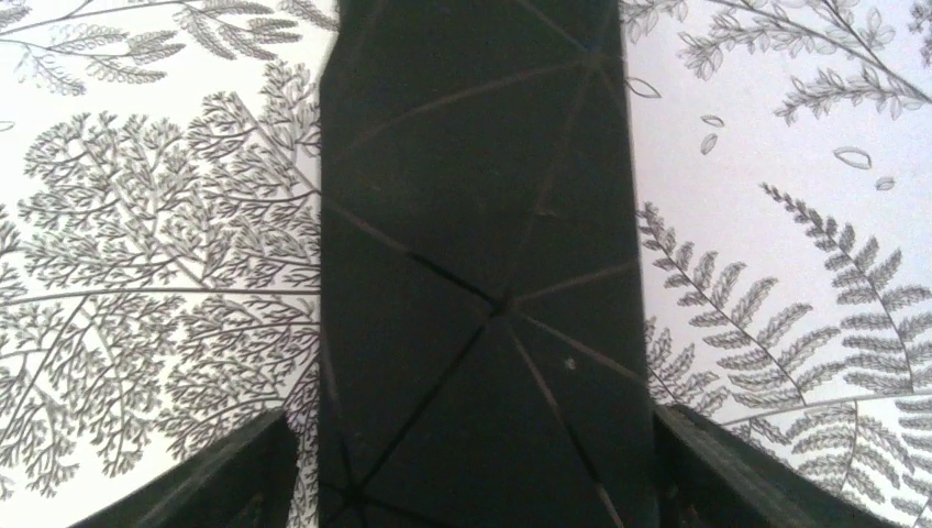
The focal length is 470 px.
Forward distance along the approach axis, fingertips to the black faceted case @ (x=485, y=220)? Give it in inches. Digits only.
Answer:
0.6
To center the black faceted case @ (x=485, y=220) on the gripper's axis, what sideways and vertical motion is required? Give it in inches.
Answer:
0.0 right; 1.6 up
